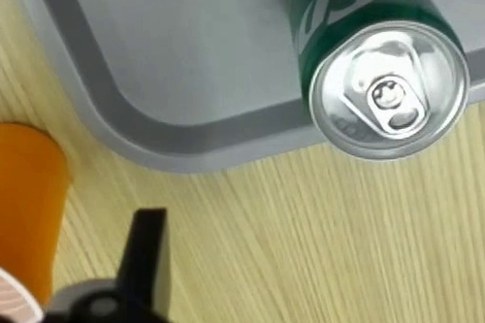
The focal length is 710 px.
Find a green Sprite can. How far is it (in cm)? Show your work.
Pixel: (381, 57)
Opposite edges: (303, 92), (432, 4)
Span in the image = sqrt((432 - 303)^2 + (92 - 4)^2) = 156 px
Real span: about 5.2 cm
Depth = focal length * real span / span in the image = 710 * 5.2 / 156 = 23.7 cm
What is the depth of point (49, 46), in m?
0.332
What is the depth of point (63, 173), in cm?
37.7
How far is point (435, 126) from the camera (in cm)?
24.8
